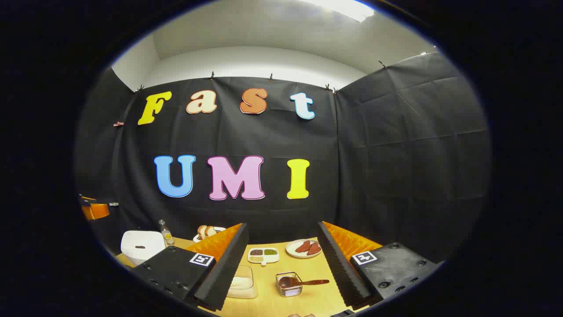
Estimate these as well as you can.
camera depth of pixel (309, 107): 1133 mm
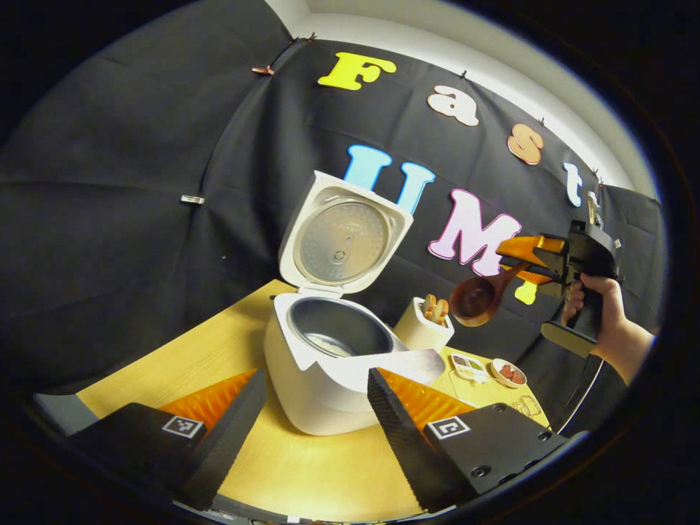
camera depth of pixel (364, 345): 447 mm
